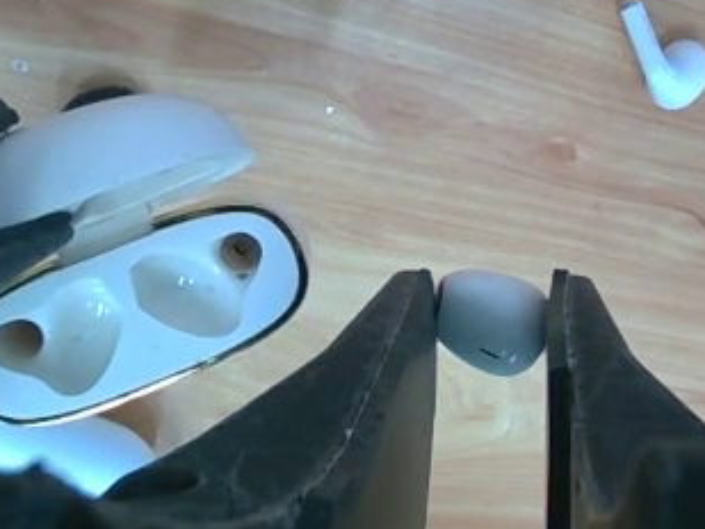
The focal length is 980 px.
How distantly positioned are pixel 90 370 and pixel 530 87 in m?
0.138

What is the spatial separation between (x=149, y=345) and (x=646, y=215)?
16.8 cm

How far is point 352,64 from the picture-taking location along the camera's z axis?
0.776 feet

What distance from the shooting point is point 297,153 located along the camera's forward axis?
24.7 cm

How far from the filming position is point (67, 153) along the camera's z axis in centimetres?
13.5

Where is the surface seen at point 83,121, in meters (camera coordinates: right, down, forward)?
(-0.035, -0.019, 0.138)

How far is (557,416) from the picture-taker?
88 millimetres

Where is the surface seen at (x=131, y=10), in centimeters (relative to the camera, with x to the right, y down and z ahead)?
(-4.8, -5.7, 22.3)

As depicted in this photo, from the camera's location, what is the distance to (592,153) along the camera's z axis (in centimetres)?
26.0

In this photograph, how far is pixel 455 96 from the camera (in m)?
0.245

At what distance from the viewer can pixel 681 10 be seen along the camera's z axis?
0.789 feet

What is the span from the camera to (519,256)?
0.275 m

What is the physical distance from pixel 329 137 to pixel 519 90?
50 millimetres

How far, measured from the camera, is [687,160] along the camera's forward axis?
266 mm

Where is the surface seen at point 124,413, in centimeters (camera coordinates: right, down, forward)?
(-6.0, 3.9, 28.2)

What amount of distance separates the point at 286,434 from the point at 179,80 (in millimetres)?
159

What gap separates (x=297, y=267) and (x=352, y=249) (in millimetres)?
113

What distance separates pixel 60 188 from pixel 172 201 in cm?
1.9
